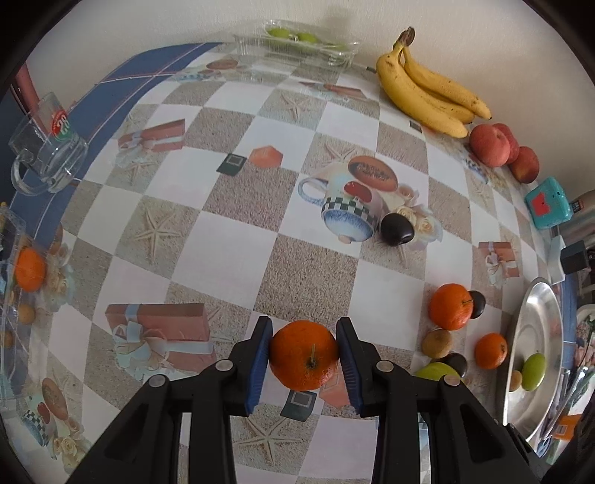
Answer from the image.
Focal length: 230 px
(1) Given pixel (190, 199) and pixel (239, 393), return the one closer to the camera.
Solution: pixel (239, 393)
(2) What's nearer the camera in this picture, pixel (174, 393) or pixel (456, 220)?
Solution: pixel (174, 393)
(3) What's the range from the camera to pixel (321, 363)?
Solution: around 101 mm
